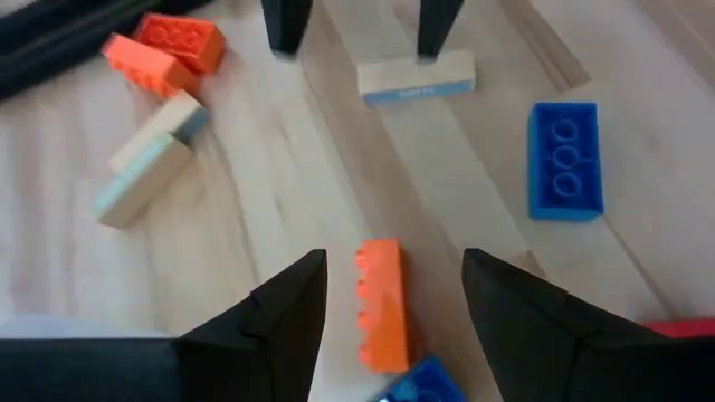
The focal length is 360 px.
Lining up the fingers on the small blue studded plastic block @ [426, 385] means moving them 2.0 cm to the right and 8.0 cm down.
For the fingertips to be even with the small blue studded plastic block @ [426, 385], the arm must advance 3.1 cm.
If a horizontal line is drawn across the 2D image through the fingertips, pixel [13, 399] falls below it.
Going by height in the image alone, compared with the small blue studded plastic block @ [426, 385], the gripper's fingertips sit higher.
